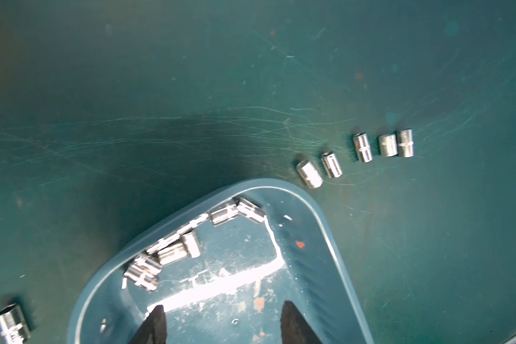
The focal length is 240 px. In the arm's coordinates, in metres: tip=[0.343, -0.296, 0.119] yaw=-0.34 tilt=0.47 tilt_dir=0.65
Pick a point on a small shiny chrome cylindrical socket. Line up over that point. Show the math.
Small shiny chrome cylindrical socket: at (11, 320)
Going straight down, the gripper lands at: (192, 220)
Gap right in the image: about -0.124 m
Gap up in the image: about -0.054 m
Image right, in the arm's axes = (cos(yaw), sin(yaw)) = (cos(-0.34), sin(-0.34)) = (0.943, -0.333)
Image up, in the arm's axes = (-sin(yaw), cos(yaw)) = (0.333, 0.943)
Move = gap right * image right + gap up * image up = -0.124 * (0.943, -0.333) + (-0.054) * (0.333, 0.943) = (-0.135, -0.010) m
New position = tip + move = (0.343, -0.296) + (-0.135, -0.010) = (0.208, -0.306) m
Distance to move = sqrt((-0.135)^2 + (-0.010)^2) = 0.135 m
Lined up before moving (within 0.02 m)? 0.135 >= 0.02, so no
